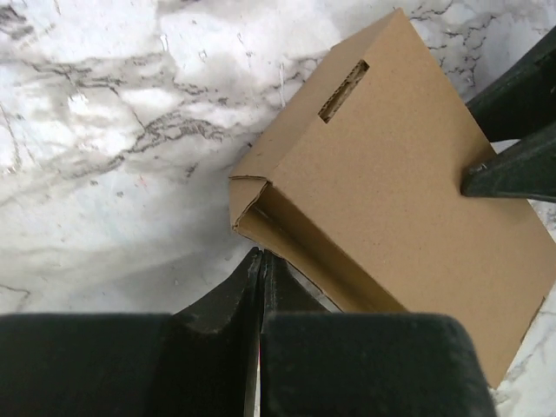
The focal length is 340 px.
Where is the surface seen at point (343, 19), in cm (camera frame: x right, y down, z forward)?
(3.4, -10.5, 18.3)

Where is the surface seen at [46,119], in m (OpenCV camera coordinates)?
(-0.093, -0.037, 0.134)

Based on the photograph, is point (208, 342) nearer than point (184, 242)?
Yes

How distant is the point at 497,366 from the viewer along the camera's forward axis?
0.185 metres

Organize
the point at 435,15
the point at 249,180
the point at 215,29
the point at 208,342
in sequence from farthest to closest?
the point at 435,15 > the point at 215,29 > the point at 249,180 > the point at 208,342

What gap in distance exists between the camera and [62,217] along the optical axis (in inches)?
5.49

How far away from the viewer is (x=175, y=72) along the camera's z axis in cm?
15.1

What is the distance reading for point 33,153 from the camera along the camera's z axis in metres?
0.133

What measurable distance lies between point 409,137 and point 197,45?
4.05 inches

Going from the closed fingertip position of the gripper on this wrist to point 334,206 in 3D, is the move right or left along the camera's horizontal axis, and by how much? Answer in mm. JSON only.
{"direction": "right", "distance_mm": 27}

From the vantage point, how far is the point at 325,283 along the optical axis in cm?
14.8

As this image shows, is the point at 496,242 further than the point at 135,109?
Yes

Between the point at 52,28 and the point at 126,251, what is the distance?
0.094 m

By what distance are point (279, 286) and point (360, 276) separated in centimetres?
5.9

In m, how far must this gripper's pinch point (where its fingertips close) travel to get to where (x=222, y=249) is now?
0.029

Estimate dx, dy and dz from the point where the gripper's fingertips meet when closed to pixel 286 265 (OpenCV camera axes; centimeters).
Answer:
(0.9, 0.0, -3.0)

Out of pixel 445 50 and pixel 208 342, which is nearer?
pixel 208 342

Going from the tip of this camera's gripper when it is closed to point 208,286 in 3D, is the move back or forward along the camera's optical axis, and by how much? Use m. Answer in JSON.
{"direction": "forward", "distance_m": 0.019}

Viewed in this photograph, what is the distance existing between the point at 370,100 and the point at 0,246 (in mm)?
156

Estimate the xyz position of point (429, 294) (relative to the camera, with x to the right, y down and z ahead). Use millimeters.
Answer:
(69, 38, 158)

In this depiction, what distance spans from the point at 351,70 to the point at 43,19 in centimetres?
12.0

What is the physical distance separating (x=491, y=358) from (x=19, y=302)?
0.228 meters

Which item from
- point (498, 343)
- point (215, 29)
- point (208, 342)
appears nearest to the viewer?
point (208, 342)

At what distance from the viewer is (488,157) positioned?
0.166 meters

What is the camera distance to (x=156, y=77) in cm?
14.8

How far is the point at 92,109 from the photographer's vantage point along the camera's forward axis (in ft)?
0.459

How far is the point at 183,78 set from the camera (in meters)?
0.153
